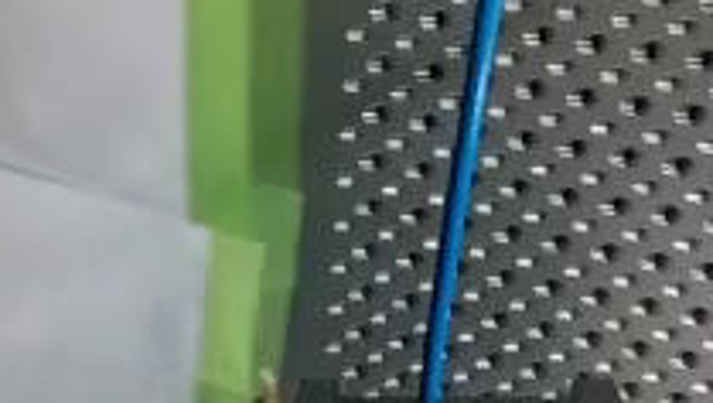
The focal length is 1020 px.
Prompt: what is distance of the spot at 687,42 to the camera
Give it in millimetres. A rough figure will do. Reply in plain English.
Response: As far as I can tell, the spot at 687,42 is 365 millimeters from the camera.

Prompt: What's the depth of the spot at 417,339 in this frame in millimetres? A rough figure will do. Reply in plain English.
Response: The distance between the lens and the spot at 417,339 is 444 millimeters.

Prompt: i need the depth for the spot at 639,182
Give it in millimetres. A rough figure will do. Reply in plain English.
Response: The spot at 639,182 is at a depth of 390 millimeters.

